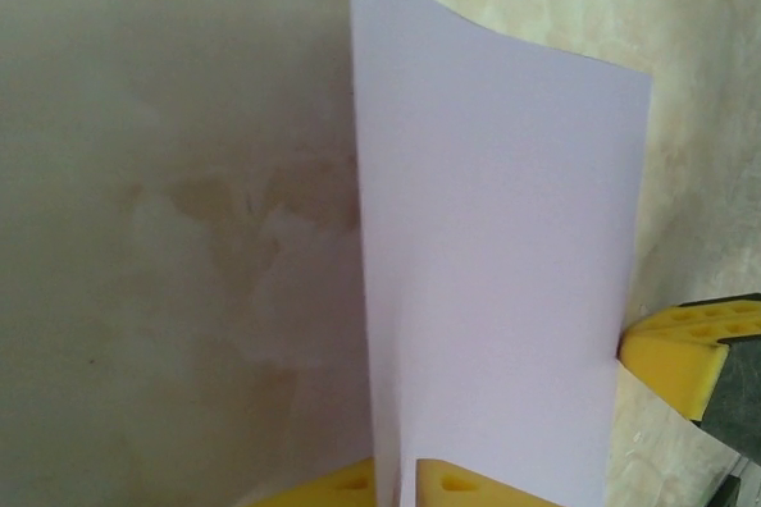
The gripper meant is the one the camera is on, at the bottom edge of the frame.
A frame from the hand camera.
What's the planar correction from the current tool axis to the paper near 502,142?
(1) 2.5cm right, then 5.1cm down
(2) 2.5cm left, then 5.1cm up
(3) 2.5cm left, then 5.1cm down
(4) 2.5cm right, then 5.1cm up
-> 4
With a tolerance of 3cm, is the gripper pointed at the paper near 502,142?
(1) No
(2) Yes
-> 1
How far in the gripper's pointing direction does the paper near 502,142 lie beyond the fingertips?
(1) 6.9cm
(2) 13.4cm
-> 1
